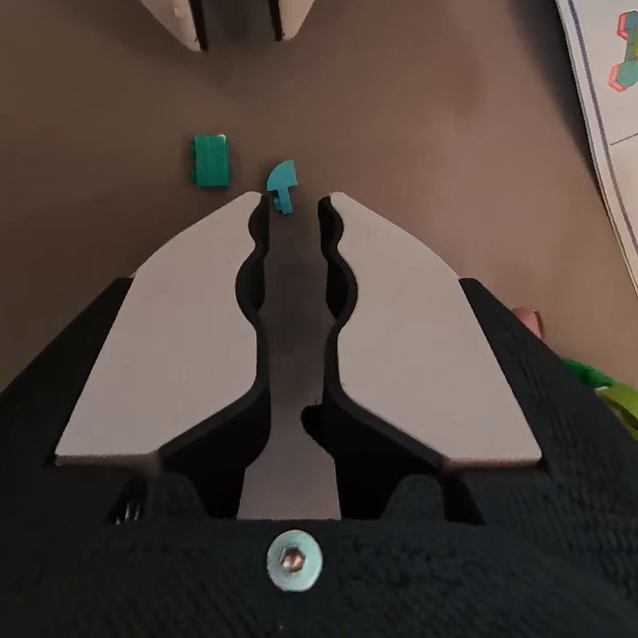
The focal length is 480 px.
Q: please estimate depth for the spot at pixel column 366, row 185
I need it in cm. Reply in plain English.
A: 15.4cm.
Q: Which would the camera see as farther away: the spot at pixel column 565, row 429 or the spot at pixel column 469, row 143? Reply in plain English.
A: That's the spot at pixel column 469, row 143.
Q: In three-dimensional space, how far apart are the spot at pixel column 366, row 185 and the spot at pixel column 469, row 143 (cm)? Reply in plain English.
A: Estimated: 3.7cm.
Q: I'm trying to figure out if the spot at pixel column 172, row 22 or the spot at pixel column 305, row 342 is closer to the camera. Which? Reply in plain English.
A: The spot at pixel column 172, row 22 is closer.
Q: What's the distance from my viewpoint to the spot at pixel column 215, row 182 (cm)? Reply in plain English.
A: Estimated at 14.3cm.
Q: Estimate depth: the spot at pixel column 547, row 245. I need it in cm. Reply in plain English.
A: Approximately 16.3cm.
